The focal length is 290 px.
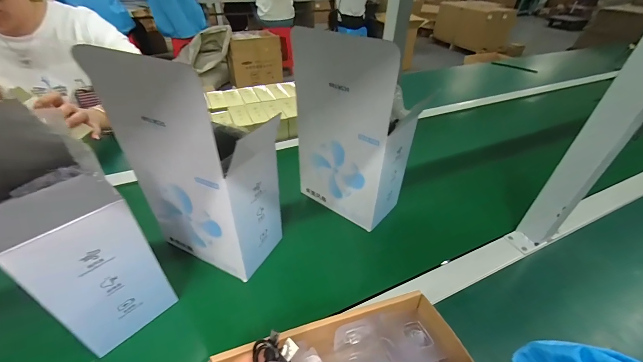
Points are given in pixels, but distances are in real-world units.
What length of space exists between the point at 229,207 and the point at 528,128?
2.018 feet

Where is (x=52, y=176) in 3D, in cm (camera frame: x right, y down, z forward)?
(-24.1, -0.4, 25.6)

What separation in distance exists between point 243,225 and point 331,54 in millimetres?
240

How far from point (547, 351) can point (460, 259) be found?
0.283 metres

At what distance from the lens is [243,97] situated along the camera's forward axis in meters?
0.760

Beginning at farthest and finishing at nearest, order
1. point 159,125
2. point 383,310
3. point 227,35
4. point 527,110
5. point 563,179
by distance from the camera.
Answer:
1. point 227,35
2. point 527,110
3. point 563,179
4. point 383,310
5. point 159,125

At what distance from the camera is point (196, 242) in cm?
40.9

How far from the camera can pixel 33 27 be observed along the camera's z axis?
0.743m

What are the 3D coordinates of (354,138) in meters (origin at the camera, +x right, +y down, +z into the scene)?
(0.048, -0.061, 0.408)

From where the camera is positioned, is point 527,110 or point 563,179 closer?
point 563,179

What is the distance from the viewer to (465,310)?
1.751 ft

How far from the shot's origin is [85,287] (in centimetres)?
27.9

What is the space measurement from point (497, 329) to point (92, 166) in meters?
0.623

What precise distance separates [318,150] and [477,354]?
463 mm

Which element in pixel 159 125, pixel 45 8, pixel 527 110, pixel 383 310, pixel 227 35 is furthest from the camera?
pixel 227 35

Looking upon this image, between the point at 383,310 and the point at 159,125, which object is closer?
the point at 159,125

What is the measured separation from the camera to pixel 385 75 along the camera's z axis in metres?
0.329

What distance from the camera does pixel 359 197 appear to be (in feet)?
1.525

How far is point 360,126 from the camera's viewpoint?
0.390m

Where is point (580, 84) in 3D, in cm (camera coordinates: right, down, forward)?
(38.0, -14.1, 42.0)

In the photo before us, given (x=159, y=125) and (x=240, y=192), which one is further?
(x=240, y=192)

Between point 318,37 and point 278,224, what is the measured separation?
0.875 feet

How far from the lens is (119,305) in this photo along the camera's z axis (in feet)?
1.041
